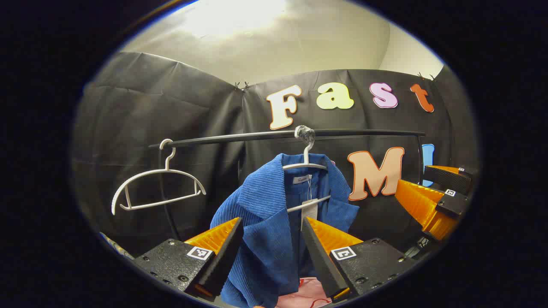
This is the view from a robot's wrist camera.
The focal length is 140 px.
- please estimate depth for the blue shirt at x=269, y=231
- 5.9 inches
- Which one's nearer, pixel x=158, y=129 or the black rail at x=265, y=136?
- the black rail at x=265, y=136
- closer to camera: pixel x=290, y=199 or pixel x=189, y=89?
- pixel x=290, y=199
- Give me the range from the camera to pixel x=297, y=164.
- 9.6 inches
- Q: distance between the blue shirt at x=269, y=231 and the black rail at x=265, y=136?
- 7.7 inches
